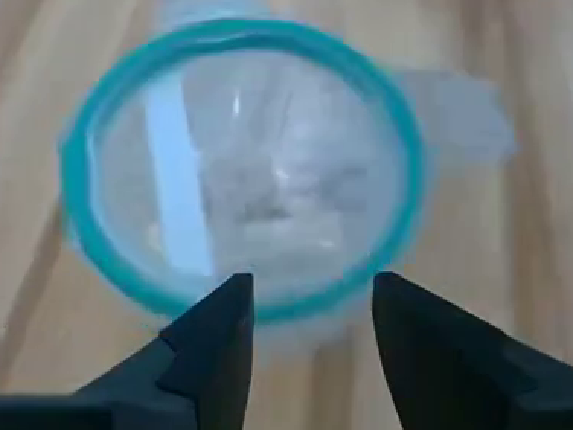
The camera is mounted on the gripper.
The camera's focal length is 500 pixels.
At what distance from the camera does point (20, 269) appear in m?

0.240 metres

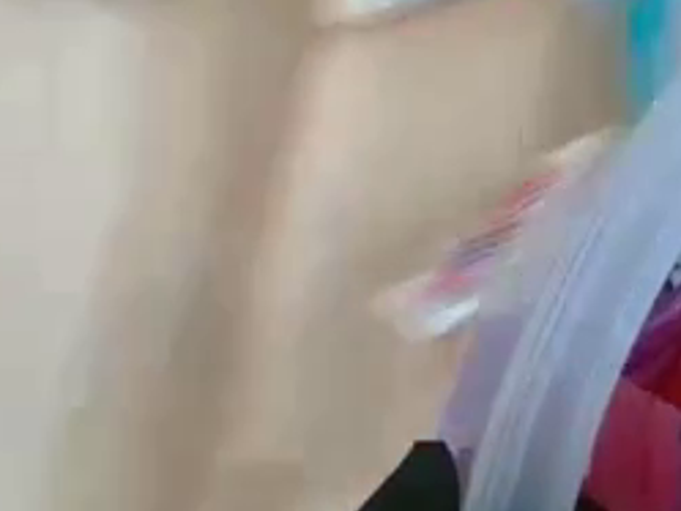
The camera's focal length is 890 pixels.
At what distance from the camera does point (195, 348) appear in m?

0.237 metres

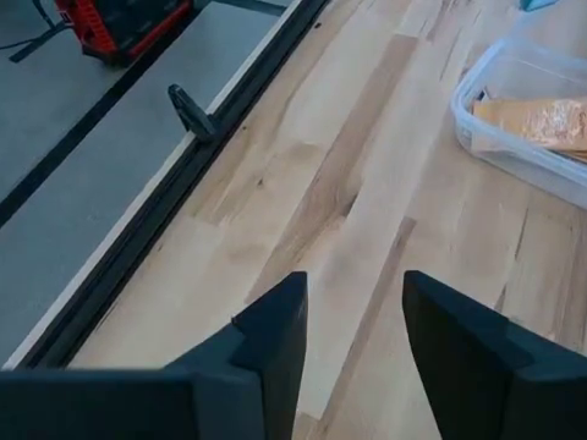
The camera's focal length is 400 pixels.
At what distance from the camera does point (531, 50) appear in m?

0.389 metres

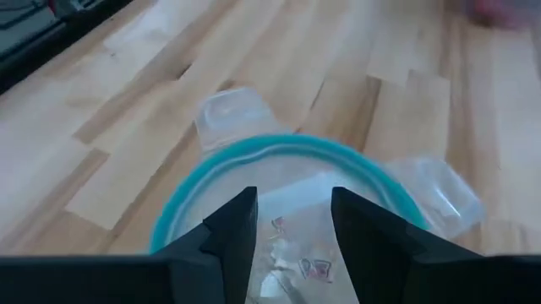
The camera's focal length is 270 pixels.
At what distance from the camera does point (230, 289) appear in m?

0.065 metres

